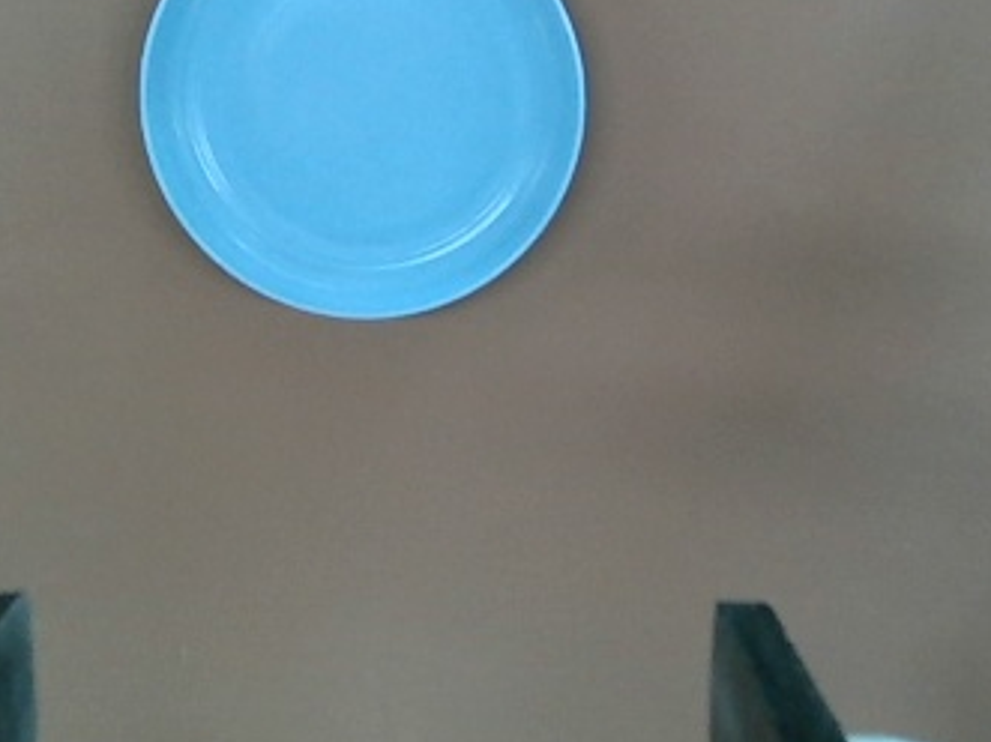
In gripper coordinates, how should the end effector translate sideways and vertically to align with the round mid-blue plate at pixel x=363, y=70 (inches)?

The gripper should go 1.2 in to the left and 3.1 in up.

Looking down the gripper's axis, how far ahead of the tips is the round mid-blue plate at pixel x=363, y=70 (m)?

That'd be 0.382 m.

